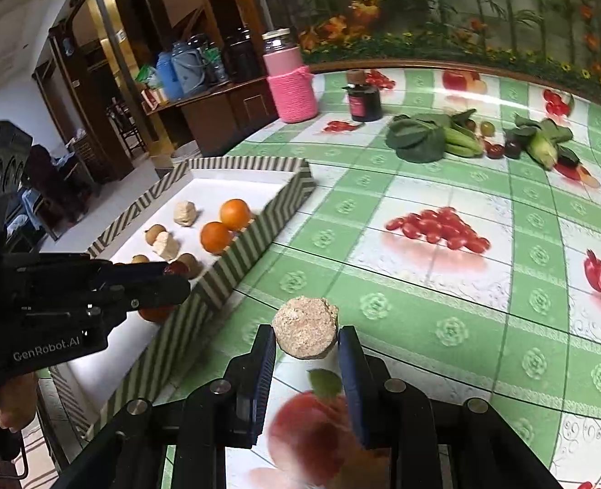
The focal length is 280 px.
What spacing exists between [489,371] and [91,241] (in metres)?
2.900

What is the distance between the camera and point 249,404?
67mm

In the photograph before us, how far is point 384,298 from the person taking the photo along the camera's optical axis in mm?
192

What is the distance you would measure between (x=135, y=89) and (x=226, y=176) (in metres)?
2.047

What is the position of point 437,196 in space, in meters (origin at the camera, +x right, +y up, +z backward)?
(0.139, 0.050, -0.258)

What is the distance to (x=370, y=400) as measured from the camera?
6.8 cm

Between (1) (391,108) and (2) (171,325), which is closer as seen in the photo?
(2) (171,325)

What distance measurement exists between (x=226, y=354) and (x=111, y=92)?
5.039 metres

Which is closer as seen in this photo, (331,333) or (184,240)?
(331,333)

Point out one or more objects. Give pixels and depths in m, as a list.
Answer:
- tray [242,261]: 0.230 m

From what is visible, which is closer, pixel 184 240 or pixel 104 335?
pixel 104 335

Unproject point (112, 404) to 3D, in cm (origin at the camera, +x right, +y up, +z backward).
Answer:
(-12.6, -10.3, -13.1)

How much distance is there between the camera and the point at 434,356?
151 mm

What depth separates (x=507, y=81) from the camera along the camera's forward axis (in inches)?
13.49

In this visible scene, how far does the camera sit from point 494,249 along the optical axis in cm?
19.5

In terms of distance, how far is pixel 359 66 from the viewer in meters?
1.035

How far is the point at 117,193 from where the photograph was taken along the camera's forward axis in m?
2.802

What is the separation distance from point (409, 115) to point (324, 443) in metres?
0.493
